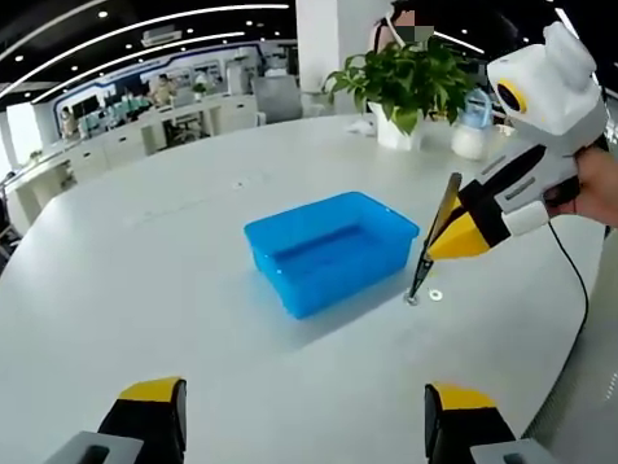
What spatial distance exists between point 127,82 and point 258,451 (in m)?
5.67

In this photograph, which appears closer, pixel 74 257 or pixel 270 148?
pixel 74 257

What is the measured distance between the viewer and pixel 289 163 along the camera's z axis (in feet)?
2.07

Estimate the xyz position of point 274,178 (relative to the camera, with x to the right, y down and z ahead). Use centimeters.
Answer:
(-7.3, -11.3, 56.3)

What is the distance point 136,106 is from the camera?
12.623ft

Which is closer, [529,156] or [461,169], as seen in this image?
[529,156]

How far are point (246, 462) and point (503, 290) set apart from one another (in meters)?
0.33

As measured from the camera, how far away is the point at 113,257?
14.30 inches

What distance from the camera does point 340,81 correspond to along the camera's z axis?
64.7cm

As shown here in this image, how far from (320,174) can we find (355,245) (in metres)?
0.26

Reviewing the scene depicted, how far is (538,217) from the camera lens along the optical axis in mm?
128

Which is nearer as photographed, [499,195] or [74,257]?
[499,195]

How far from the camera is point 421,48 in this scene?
21.54 inches

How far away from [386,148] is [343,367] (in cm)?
64.5

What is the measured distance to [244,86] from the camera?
276.4cm

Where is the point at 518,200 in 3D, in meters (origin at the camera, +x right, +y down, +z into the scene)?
(0.134, -0.023, 0.137)

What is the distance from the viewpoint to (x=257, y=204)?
1.544ft

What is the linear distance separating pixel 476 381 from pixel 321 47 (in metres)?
3.25

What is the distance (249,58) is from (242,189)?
5.60 m

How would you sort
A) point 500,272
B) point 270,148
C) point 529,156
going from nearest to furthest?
1. point 529,156
2. point 500,272
3. point 270,148

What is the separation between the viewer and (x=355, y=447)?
153 millimetres

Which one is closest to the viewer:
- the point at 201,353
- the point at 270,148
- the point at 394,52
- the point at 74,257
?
the point at 201,353

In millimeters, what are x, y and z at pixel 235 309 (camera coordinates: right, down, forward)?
(-79, 82, 276)
